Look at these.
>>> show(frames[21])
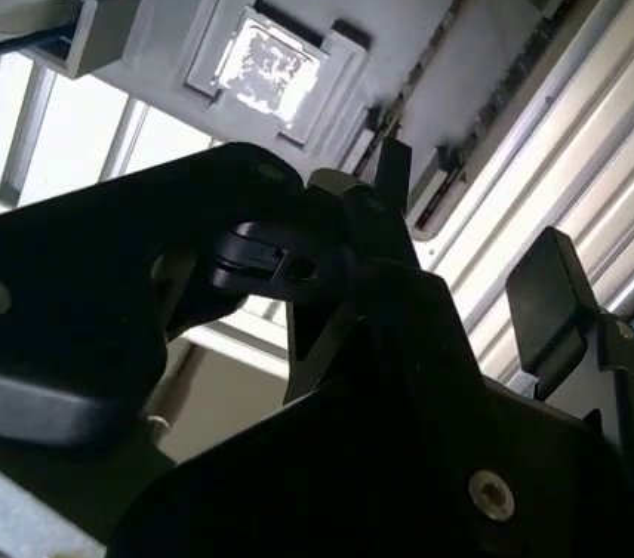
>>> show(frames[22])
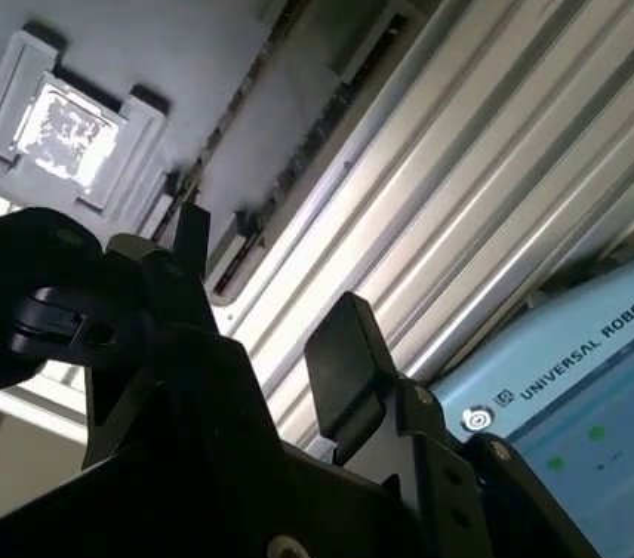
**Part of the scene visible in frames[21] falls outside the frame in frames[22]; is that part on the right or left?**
left

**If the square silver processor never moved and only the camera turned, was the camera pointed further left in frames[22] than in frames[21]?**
no

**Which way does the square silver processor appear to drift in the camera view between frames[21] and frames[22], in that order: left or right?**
left

